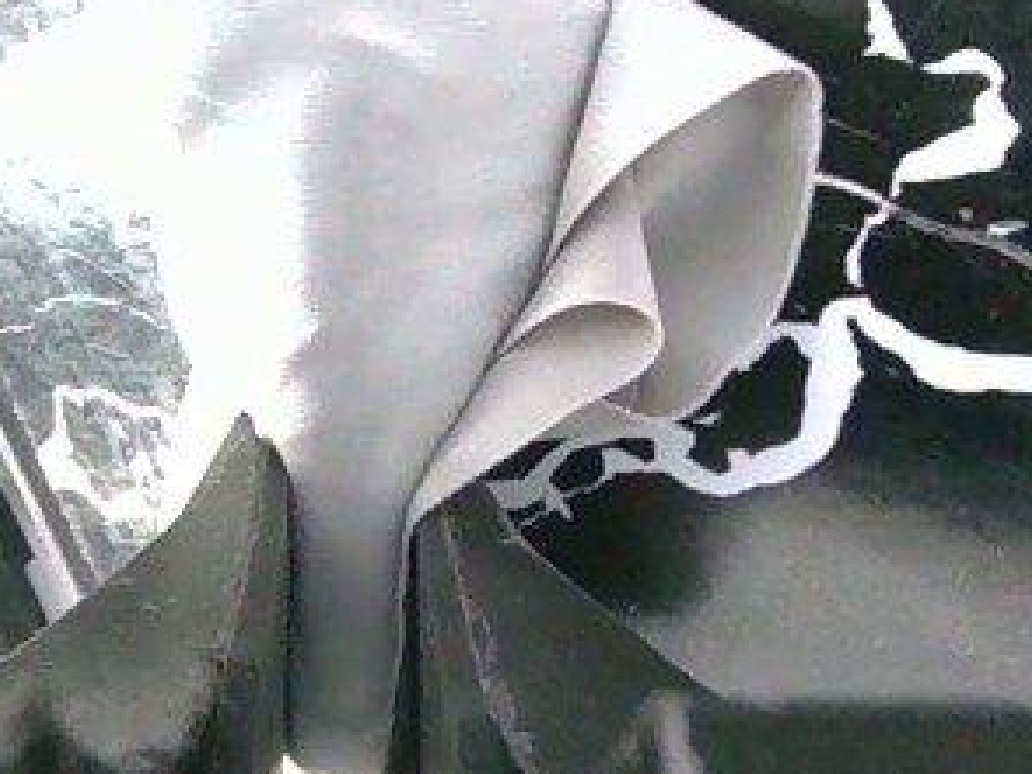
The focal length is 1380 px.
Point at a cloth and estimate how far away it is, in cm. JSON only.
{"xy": [488, 194], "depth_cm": 11.7}
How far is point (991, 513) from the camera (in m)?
0.12
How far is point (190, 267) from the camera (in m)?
0.12
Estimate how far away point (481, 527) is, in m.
0.11
